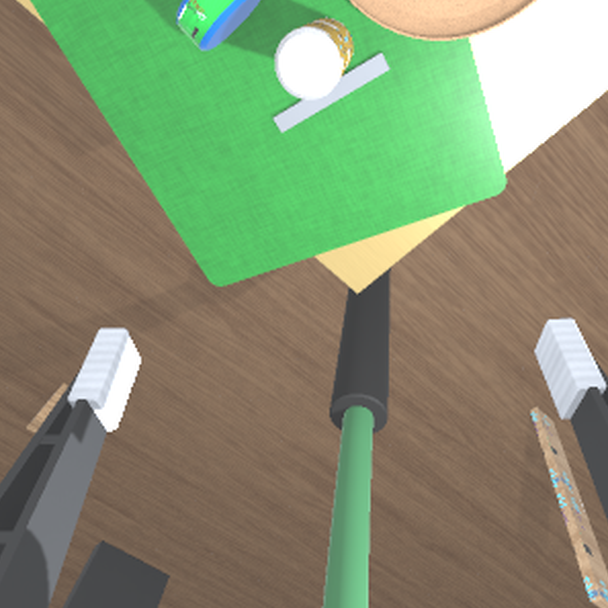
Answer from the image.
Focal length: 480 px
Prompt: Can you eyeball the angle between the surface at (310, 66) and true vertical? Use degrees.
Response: 90

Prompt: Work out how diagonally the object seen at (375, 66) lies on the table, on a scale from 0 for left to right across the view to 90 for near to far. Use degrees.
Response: 33

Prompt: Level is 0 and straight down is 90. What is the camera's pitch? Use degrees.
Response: 54

